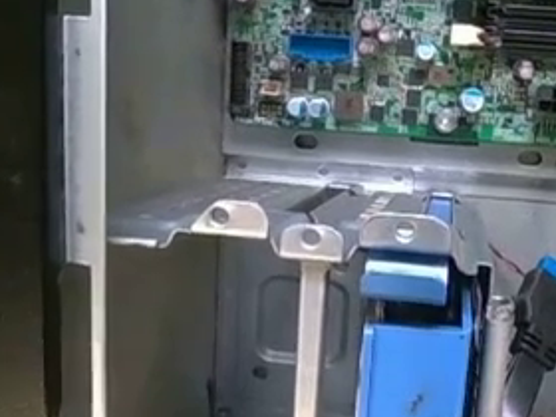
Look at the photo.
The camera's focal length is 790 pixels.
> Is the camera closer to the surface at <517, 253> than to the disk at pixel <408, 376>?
No
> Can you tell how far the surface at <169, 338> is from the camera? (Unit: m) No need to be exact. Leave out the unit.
0.26
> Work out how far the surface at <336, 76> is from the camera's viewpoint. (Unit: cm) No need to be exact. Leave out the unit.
29
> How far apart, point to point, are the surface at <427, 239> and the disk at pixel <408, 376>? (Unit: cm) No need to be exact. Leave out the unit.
3
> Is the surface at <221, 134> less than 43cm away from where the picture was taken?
Yes
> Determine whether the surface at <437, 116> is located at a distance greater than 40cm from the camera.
No
